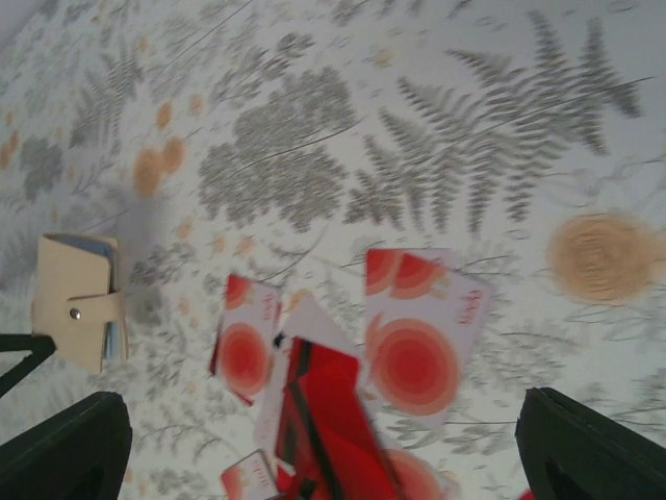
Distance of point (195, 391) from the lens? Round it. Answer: 37 cm
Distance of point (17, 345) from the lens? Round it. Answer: 35 cm
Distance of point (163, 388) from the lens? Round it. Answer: 39 cm
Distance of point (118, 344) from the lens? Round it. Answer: 36 cm
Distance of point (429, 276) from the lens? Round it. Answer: 25 cm
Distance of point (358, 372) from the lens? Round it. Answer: 27 cm
